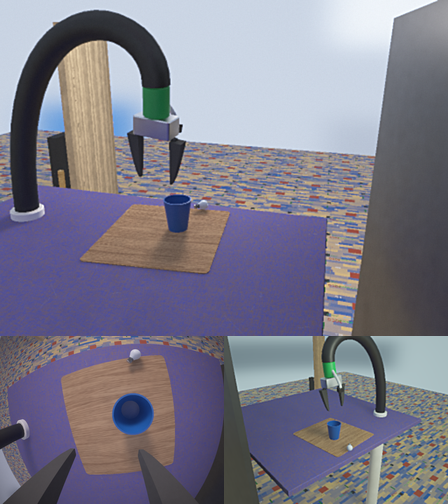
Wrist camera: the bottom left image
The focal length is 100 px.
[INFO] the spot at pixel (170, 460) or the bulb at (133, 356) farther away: The spot at pixel (170, 460).
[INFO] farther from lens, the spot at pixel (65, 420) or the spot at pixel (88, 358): The spot at pixel (65, 420).
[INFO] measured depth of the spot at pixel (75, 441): 299 mm.
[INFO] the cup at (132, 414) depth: 256 mm.
